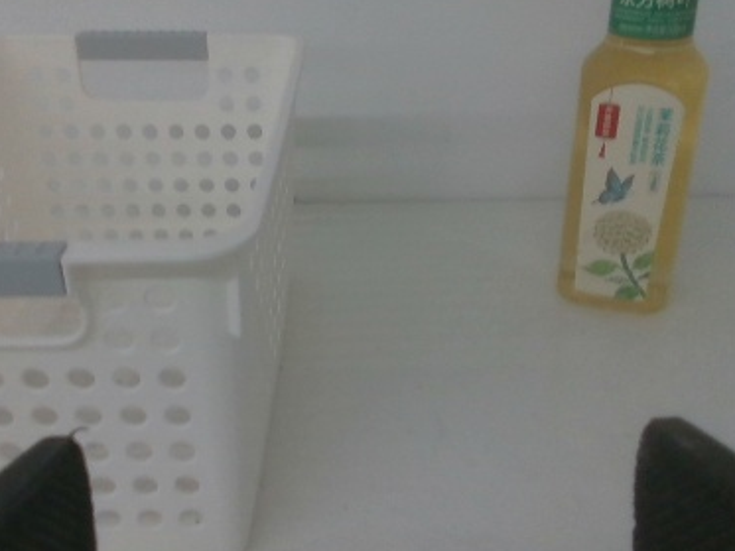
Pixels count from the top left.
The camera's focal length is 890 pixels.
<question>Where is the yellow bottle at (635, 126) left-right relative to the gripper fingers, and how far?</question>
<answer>14.6 cm right</answer>
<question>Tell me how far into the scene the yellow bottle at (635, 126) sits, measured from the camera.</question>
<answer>44.7 cm</answer>
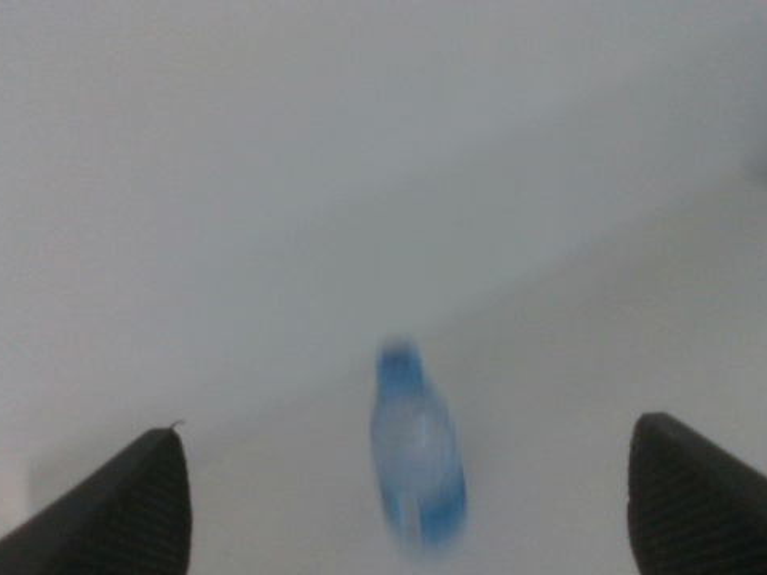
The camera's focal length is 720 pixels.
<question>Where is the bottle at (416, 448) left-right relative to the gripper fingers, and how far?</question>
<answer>1.6 cm right</answer>
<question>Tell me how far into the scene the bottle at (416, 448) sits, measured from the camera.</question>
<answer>49.5 cm</answer>
